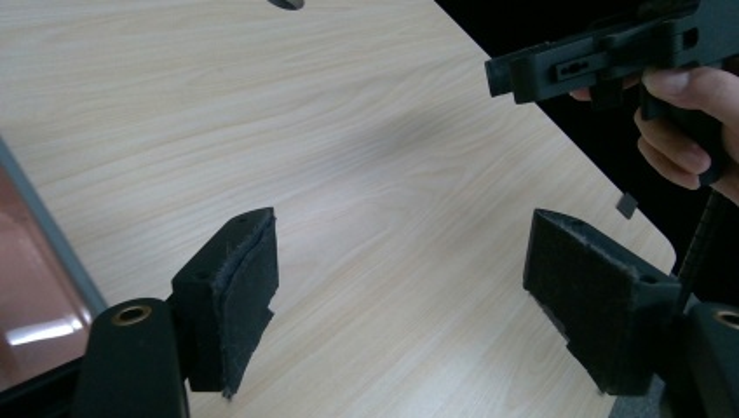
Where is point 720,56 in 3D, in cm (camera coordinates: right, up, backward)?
(16.8, 7.3, -18.0)

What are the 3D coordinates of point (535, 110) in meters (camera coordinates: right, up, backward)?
(0.225, 0.133, -0.510)

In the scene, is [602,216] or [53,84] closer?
[53,84]

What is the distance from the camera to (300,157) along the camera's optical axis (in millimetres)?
316

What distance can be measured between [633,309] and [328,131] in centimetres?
30.2

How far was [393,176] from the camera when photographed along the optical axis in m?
0.346

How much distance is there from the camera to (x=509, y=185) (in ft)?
1.329

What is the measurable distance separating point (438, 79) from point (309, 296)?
1.047 feet

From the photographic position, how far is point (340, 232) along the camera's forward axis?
29.5 cm

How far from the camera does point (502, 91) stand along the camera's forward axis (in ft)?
0.815

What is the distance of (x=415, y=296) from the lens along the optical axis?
0.955 feet

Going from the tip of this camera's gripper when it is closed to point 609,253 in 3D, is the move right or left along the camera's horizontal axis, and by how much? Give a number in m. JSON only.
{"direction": "right", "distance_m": 0.038}

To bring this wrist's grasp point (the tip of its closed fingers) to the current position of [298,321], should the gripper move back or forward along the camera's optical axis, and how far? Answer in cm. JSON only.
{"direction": "forward", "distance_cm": 13.4}

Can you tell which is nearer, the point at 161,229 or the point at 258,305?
the point at 258,305

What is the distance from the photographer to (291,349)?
9.35 inches

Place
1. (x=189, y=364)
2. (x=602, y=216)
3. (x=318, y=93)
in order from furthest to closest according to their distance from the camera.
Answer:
(x=602, y=216)
(x=318, y=93)
(x=189, y=364)

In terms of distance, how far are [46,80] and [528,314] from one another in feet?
1.351

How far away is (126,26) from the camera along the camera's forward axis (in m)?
0.315

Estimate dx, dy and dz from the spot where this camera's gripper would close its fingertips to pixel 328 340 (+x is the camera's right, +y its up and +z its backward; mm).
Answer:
(-37, -79, -135)

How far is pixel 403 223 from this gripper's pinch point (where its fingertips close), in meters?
0.211

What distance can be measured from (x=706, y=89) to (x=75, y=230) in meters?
0.356

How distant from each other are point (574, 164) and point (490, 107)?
13.0 cm

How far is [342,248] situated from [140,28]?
25.6 cm

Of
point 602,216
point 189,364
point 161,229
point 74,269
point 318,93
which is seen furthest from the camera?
point 602,216

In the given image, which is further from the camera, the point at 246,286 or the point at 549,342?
the point at 549,342

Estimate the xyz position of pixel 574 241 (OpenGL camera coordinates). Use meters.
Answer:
(0.045, -0.007, -0.082)

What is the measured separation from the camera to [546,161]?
0.457 m
